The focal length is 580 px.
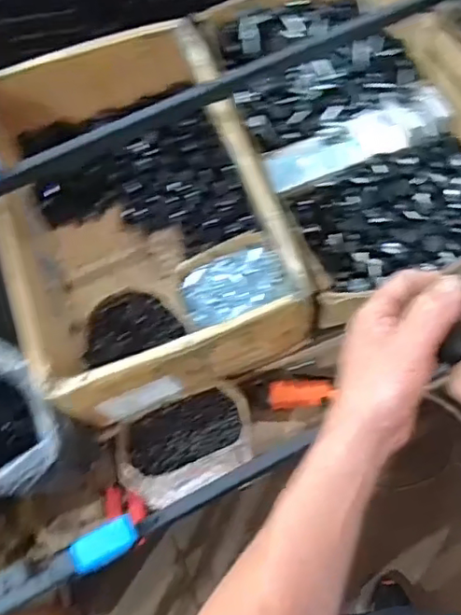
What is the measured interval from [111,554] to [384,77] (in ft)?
2.67

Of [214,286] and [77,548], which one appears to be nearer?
[77,548]

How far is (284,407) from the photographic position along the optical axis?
0.88 m

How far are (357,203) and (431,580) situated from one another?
3.008 feet

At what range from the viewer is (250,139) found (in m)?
0.83

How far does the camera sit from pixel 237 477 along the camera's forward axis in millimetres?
593

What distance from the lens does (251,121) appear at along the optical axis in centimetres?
91.3

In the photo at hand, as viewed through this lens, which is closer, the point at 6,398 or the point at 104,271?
the point at 6,398

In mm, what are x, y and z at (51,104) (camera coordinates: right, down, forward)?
(-279, -323, 961)

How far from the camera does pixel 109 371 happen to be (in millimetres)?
698

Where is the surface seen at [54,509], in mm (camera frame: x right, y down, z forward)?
(-246, 288, 869)

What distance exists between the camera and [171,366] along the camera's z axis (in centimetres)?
74.3

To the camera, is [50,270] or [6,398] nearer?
[6,398]

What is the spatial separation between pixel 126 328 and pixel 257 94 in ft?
1.41

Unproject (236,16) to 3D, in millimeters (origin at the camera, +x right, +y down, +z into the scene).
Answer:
(14, -487, 966)

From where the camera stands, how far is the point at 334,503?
0.38 meters

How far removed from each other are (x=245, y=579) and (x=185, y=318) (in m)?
0.49

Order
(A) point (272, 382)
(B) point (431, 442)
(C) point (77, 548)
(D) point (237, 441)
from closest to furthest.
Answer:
(C) point (77, 548), (D) point (237, 441), (A) point (272, 382), (B) point (431, 442)

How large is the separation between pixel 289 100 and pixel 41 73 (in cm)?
38.9

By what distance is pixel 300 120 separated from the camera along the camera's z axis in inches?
35.63

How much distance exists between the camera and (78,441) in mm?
881

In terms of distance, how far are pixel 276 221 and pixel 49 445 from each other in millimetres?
403

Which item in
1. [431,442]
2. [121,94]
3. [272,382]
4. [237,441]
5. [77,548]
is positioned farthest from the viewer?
[431,442]
